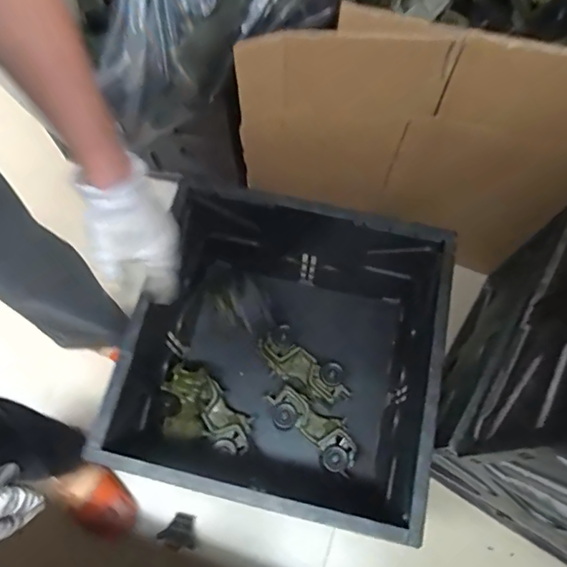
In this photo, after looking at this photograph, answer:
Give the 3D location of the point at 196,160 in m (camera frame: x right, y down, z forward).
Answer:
(-0.189, -0.267, 1.090)

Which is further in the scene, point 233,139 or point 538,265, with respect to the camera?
point 233,139

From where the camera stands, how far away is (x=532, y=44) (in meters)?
0.541

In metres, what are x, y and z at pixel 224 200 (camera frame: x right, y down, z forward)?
(-0.092, -0.130, 0.781)

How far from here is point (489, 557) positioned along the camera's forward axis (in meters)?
0.898

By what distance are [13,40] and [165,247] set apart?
0.203 metres

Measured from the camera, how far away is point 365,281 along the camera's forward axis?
0.995 m

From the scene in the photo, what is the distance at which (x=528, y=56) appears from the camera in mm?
547

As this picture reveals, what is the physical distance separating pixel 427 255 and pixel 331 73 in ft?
1.131

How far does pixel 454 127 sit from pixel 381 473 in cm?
61.0

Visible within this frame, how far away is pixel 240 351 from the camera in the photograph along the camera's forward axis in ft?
3.198

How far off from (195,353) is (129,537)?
0.339m

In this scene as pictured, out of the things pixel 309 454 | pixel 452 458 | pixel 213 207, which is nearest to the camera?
pixel 452 458

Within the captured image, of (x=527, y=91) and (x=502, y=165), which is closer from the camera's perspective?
(x=527, y=91)

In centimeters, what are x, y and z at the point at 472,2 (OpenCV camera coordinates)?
(27.6, -41.0, 73.0)

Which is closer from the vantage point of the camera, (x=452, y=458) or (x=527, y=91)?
(x=527, y=91)

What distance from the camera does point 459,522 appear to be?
3.029 feet

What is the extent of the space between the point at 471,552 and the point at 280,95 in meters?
0.847

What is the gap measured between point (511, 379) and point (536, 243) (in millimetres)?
339

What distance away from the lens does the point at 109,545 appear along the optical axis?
0.860 meters

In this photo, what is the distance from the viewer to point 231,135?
0.918m

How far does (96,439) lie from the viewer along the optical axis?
63.6 cm

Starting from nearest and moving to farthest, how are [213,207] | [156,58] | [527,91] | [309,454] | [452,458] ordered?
[527,91]
[156,58]
[452,458]
[213,207]
[309,454]
